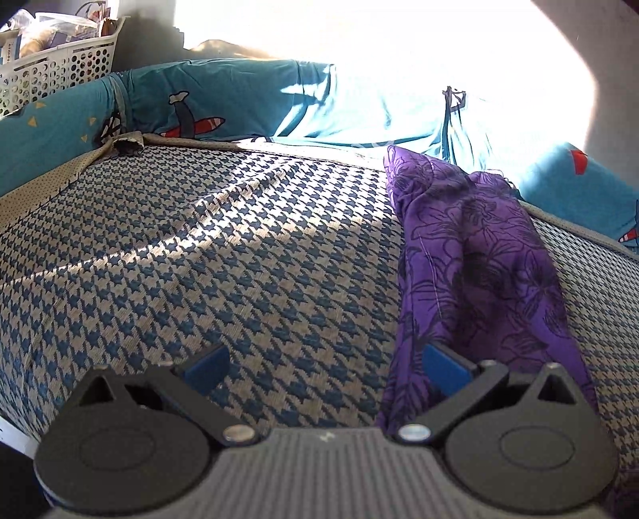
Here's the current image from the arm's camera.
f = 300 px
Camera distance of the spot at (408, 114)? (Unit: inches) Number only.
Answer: 18.3
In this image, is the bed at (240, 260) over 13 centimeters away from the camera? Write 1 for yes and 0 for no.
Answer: 1
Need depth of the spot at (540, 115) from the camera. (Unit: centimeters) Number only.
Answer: 46.5
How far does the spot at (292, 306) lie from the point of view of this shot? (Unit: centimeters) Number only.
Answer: 25.1
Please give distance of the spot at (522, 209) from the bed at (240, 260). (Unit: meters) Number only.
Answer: 0.397
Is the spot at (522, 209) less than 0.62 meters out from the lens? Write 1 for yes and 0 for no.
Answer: 1
